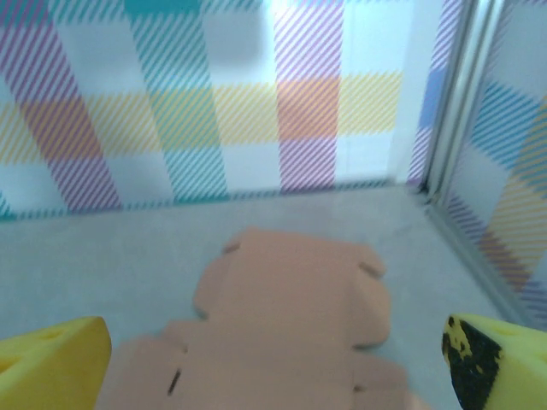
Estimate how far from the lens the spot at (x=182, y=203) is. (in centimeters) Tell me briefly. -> 53.9 cm from the camera.
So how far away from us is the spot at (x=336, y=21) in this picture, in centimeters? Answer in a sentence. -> I'd estimate 42.1 cm.
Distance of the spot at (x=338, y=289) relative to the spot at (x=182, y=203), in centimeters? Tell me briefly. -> Around 29.6 cm.
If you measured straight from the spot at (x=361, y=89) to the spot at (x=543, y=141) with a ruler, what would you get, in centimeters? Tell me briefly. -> 22.2 cm or so.
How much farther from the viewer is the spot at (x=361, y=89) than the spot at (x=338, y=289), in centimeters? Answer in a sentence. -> The spot at (x=361, y=89) is farther by 11.8 cm.
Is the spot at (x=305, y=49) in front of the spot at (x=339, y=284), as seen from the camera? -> no
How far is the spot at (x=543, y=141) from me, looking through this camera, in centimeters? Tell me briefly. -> Close to 36.4 cm.
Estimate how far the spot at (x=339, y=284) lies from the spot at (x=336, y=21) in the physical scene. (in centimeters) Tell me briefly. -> approx 32.3 cm
